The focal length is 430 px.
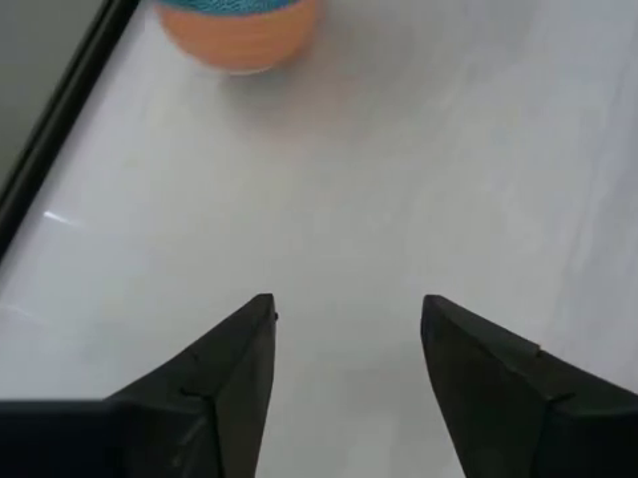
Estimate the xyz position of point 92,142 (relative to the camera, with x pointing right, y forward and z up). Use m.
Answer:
(-0.200, 0.378, 0.085)

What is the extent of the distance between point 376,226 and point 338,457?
6.01 inches

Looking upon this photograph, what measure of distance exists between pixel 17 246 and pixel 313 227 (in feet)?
0.852

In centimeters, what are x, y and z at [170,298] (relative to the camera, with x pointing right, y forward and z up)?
(-11.1, 32.2, -4.4)

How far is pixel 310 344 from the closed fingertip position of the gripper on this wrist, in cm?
18.8

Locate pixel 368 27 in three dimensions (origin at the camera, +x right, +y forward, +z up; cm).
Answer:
(4.0, 34.9, 17.2)

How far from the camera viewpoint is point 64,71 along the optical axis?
1.284 ft

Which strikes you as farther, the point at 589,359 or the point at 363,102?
the point at 363,102

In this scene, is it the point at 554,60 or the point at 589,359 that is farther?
the point at 554,60

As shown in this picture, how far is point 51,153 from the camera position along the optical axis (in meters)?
0.379

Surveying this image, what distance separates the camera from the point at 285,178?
328 mm

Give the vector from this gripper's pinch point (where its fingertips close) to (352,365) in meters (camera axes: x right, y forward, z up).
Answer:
(0.012, 0.171, -0.063)

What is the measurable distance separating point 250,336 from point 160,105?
0.347 meters

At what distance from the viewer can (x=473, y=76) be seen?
0.318 m

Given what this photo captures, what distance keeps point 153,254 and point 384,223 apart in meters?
0.179

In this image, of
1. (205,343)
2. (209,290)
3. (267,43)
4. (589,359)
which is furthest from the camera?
(209,290)

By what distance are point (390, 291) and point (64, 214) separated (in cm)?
28.0

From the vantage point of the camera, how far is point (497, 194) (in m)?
0.290

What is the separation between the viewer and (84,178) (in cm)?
36.9

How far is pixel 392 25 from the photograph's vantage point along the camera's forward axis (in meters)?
0.345

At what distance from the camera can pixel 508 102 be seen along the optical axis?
1.006 feet

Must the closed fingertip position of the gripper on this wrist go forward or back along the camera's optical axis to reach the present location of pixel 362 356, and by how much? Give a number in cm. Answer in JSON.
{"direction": "forward", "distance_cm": 17.1}

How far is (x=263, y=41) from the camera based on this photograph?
11.02 inches

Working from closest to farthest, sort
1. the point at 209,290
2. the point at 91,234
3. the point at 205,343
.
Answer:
the point at 205,343 < the point at 209,290 < the point at 91,234

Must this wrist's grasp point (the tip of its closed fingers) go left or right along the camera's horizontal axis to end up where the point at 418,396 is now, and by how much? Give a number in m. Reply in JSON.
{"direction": "right", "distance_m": 0.052}

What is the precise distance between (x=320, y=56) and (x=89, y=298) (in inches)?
10.55
